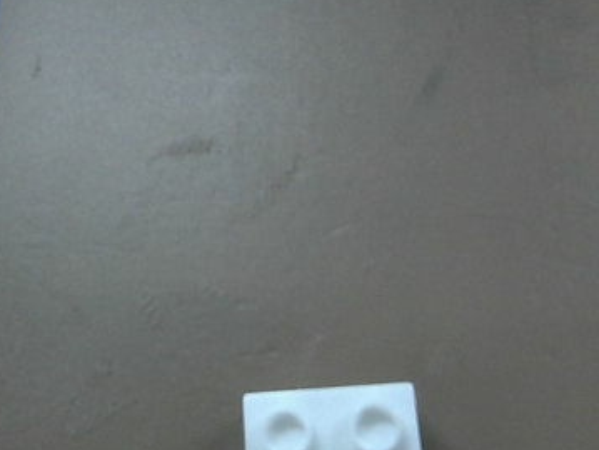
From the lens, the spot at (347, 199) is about 6.9 inches away.
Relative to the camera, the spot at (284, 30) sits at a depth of 7.5 inches.
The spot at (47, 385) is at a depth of 6.5 inches.
